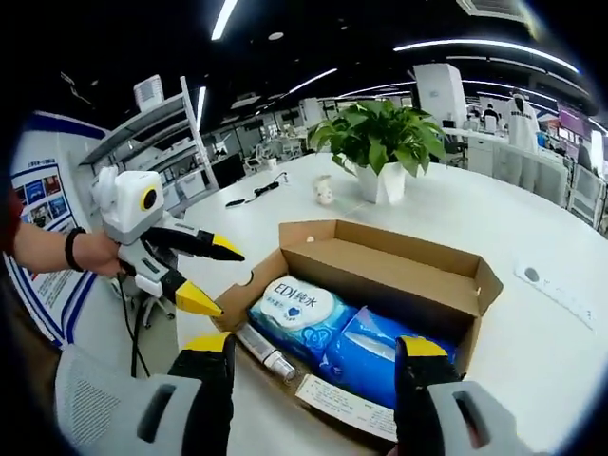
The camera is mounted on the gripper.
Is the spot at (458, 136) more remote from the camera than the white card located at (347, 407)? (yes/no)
yes

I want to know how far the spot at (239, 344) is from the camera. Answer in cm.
around 25.3 cm

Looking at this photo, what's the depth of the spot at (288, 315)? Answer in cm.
around 23.3 cm

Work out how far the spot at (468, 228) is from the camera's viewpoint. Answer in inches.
around 14.7 in

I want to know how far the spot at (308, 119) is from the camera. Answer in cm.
around 558.8 cm

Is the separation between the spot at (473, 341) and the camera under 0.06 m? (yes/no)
no

